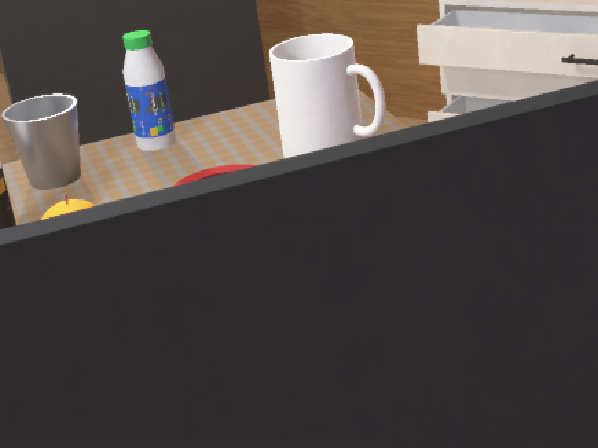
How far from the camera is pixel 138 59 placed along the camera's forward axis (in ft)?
4.378

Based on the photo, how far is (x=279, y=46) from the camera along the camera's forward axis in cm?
128.5

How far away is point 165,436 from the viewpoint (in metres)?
0.718

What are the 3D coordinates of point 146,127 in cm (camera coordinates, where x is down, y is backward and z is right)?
(-10.7, -136.2, -16.9)

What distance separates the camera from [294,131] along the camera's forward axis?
4.150 feet

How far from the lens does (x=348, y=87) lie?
4.106 ft

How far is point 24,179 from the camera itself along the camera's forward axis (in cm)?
134.6

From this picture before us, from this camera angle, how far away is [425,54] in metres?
2.815

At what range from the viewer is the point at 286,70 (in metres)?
1.237

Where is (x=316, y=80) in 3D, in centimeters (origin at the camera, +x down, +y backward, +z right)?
(-14.3, -123.2, 1.8)

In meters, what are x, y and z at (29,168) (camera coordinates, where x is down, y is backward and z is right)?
(-0.059, -1.302, -0.286)

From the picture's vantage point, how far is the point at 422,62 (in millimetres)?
2828

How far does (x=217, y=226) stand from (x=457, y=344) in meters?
0.179
